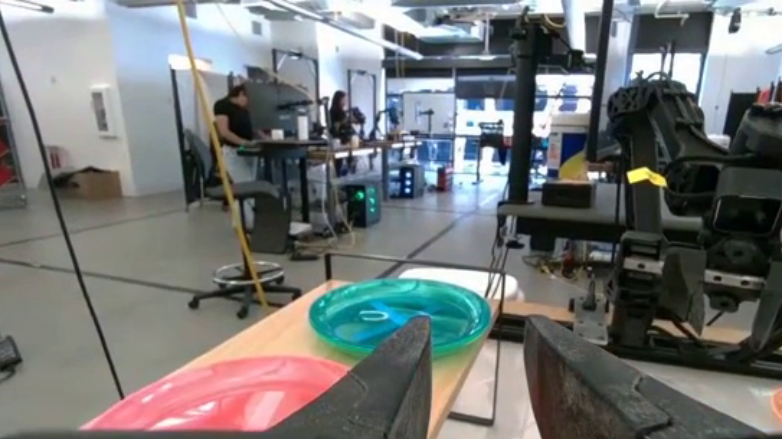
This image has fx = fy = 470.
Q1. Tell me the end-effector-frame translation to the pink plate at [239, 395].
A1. Left by 135mm; down by 122mm; forward by 150mm

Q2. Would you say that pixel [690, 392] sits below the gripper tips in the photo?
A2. Yes

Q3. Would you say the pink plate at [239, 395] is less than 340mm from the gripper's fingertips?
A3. Yes

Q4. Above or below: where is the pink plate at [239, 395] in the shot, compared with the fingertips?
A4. Below

